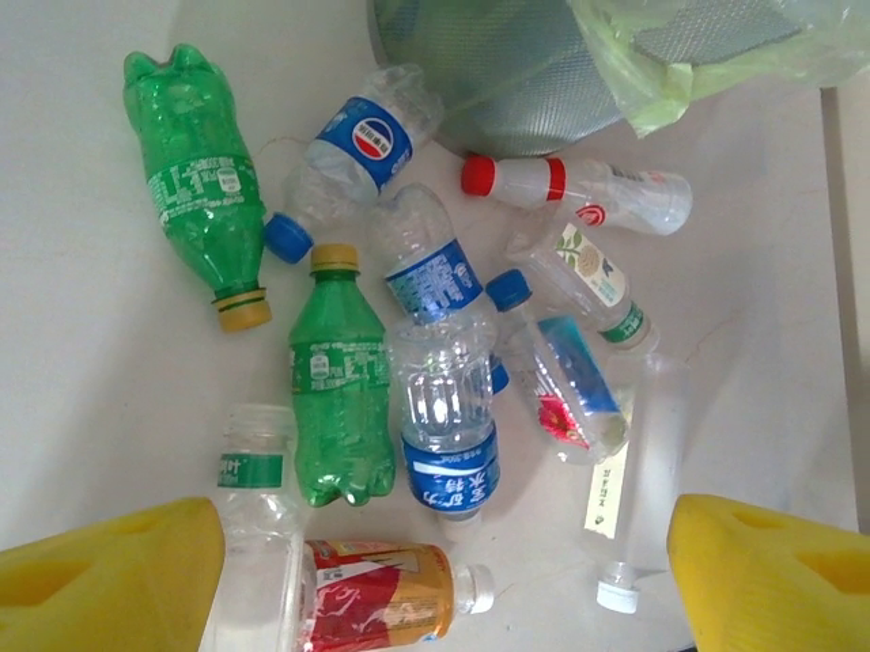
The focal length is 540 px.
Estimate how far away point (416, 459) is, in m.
0.334
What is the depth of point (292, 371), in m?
0.322
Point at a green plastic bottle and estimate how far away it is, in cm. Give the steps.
Location: (200, 175)
Endpoints: (167, 62), (245, 327)
Span in the image = √((245 - 167)² + (327 - 62)²) = 276 px
True span ≈ 15.3 cm
Distance = focal length × true span / span in the image = 540 × 15.3 / 276 = 29.9 cm
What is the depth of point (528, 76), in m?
0.324
